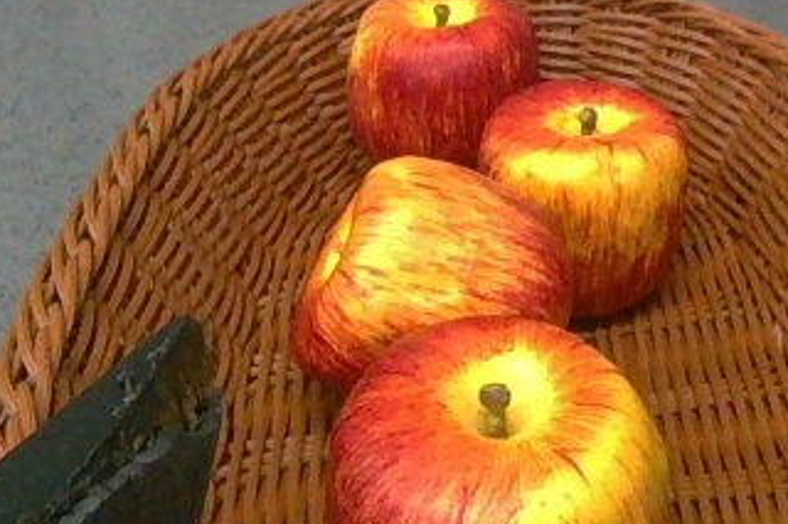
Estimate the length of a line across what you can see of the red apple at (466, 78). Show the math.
Physical size ≈ 6.5 cm
Edges: (348, 78), (538, 78)
Apparent size = 538 − 348 = 190 px
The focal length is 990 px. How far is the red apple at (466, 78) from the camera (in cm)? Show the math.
Distance = focal length × physical size ÷ apparent size = 990 × 6.5 ÷ 190 = 33.9 cm
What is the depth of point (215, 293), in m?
0.299
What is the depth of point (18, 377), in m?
0.213
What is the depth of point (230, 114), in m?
0.341
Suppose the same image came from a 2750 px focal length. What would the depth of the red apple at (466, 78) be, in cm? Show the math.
Distance = focal length × physical size ÷ apparent size = 2750 × 6.5 ÷ 190 = 94.1 cm
